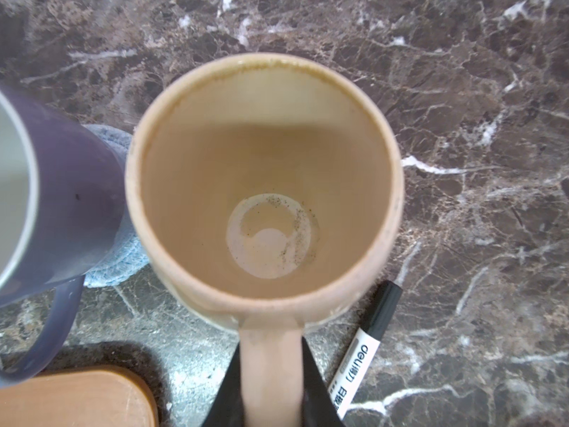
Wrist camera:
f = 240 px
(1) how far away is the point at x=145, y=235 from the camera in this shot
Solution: 6.4 centimeters
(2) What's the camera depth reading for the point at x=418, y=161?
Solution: 19.0 centimeters
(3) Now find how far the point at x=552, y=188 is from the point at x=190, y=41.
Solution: 29.8 centimeters
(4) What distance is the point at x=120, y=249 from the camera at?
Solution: 15.7 centimeters
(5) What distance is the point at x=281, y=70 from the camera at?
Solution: 8.5 centimeters
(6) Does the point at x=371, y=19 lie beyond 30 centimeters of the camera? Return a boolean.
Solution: false
